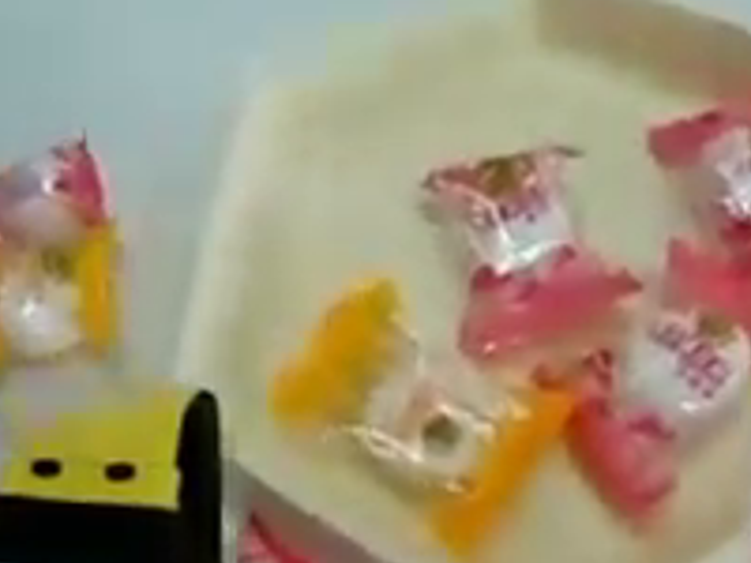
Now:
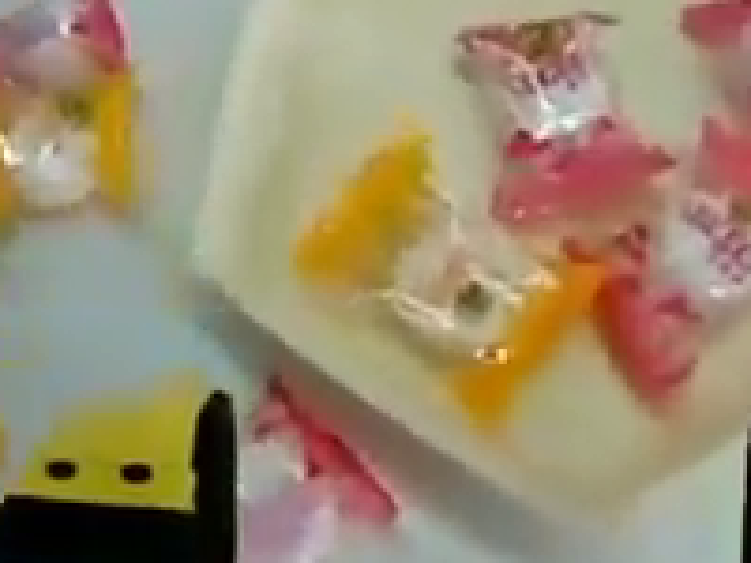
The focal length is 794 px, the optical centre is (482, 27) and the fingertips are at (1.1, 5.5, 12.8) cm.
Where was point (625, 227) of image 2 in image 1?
[591, 350]
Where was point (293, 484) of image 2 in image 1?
out of view
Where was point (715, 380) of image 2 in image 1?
[692, 497]
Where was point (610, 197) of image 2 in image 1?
[575, 323]
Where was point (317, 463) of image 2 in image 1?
out of view
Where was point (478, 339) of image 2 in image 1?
[449, 471]
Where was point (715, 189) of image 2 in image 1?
[682, 307]
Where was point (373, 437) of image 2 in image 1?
out of view
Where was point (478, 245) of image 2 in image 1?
[446, 379]
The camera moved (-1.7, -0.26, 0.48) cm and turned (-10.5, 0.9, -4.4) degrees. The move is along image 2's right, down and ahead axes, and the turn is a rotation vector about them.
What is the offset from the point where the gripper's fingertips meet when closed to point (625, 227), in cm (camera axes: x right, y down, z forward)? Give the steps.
In image 1: (591, 350)
Lens distortion: large, but it has little effect on this depth
Corrected for the turn = (591, 350) rotated by (10.5, -0.9, 4.4) degrees = (554, 197)
Parallax in x = 554 - 625 = -71 px
Pixels from centre = 554 - 482 = 72 px
Depth = (focal length × move right - pixels from centre × move ahead) / parallax = (794 × (-1.7) - 72 × 0.48) / (-71) = (-1349.8 - 34.56) / (-71) = -1384.36 / (-71) = 19.5 cm
Right of the camera ≈ 3.6 cm
Down from the camera ≈ 5.1 cm
From the fingertips = (right, down, depth) - fingertips = (3.6, 5.1, 19.5) - (1.1, 5.5, 12.8) = (2.5, -0.4, 6.7) cm
Between the fingers? no
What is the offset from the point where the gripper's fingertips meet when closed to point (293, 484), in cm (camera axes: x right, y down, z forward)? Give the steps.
In image 1: out of view, so can't triangulate
Estimated depth ≈ 15.9 cm
Right of the camera ≈ -4.4 cm
Down from the camera ≈ 10.7 cm
From the fingertips = (right, down, depth) - fingertips = (-4.4, 10.7, 15.9) - (1.1, 5.5, 12.8) = (-5.5, 5.2, 3.1) cm
Between the fingers? no
